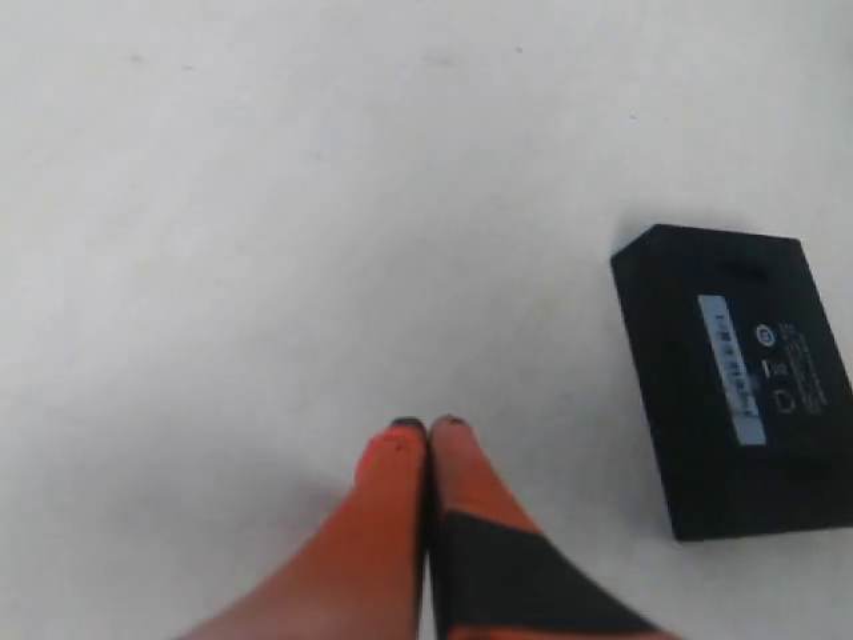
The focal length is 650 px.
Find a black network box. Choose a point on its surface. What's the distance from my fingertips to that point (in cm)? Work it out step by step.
Where the fingertips would meet: pixel (433, 465), depth ≈ 12.0 cm
Black network box: pixel (748, 399), depth ≈ 16.7 cm
Forward = object depth - fingertip depth = 16.7 - 12.0 = 4.7 cm
Right of the fingertips ≈ 8.0 cm
Down from the fingertips ≈ -0.4 cm
Straight-line distance = sqrt(forward^2 + right^2 + down^2) = sqrt(4.7^2 + 8.0^2 + (-0.4)^2) = 9.3 cm
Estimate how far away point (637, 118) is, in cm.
23.8
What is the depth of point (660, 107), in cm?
24.4
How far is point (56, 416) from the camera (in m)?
0.135
